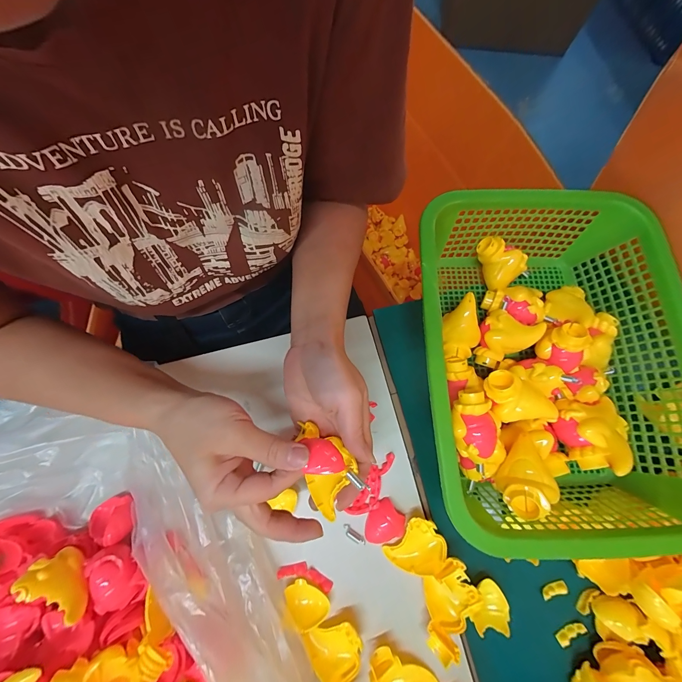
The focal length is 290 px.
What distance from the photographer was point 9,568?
28.8cm

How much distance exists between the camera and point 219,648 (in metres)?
0.229

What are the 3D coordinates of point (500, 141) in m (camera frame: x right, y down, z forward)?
(0.319, -0.398, 0.587)

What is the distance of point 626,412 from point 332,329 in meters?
0.350

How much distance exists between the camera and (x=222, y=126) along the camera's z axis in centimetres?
19.2

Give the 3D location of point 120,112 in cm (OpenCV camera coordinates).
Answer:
(-13.0, -13.5, 17.4)

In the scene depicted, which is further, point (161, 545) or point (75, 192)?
point (161, 545)

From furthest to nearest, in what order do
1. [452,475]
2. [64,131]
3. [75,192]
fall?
1. [452,475]
2. [75,192]
3. [64,131]

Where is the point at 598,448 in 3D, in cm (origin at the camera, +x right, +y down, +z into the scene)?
(24.3, 10.2, 27.8)

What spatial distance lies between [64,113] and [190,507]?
0.309 metres

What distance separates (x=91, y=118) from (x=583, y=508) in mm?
494

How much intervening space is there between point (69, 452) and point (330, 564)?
11.65 inches

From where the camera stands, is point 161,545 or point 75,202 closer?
point 75,202

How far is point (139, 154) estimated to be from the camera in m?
0.200

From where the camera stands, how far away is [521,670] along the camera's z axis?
28.9 centimetres

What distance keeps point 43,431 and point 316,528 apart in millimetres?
291

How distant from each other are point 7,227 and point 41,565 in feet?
0.893

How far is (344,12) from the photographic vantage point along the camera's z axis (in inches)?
6.38

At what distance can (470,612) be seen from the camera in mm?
290

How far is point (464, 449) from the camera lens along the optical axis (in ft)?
0.911

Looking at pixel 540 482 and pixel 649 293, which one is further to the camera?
pixel 649 293

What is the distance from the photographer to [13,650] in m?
0.253

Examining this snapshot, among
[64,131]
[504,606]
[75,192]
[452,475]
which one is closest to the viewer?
[64,131]
